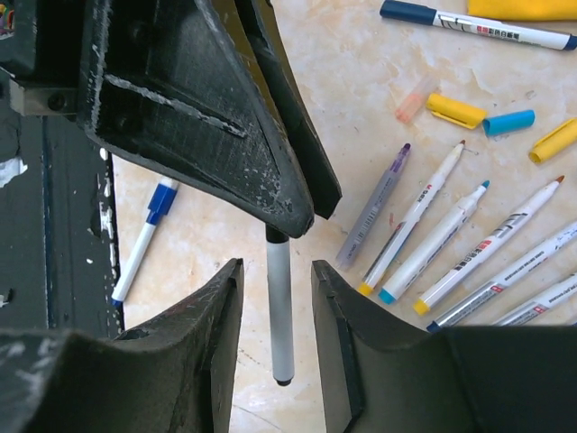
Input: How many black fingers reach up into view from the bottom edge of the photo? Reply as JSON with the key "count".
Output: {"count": 2}
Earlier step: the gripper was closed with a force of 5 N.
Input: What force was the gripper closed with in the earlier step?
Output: 5 N
Input: Give the depth of point column 571, row 217 relative to the camera. Reply in plain English.
Output: From the lens, point column 571, row 217 is about 23.6 centimetres away.
Input: What depth would a depth sensor at the camera report for the white pen at pixel column 279, row 307? Reply in plain English.
Output: In camera coordinates, the white pen at pixel column 279, row 307 has a depth of 14.3 centimetres.
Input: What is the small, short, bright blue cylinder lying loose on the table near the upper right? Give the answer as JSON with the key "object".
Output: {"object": "pen cap"}
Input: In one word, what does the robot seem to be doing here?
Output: Grasping
Input: Camera distance of point column 444, row 86? Reply in plain English.
Output: The scene depth at point column 444, row 86 is 26.6 centimetres.
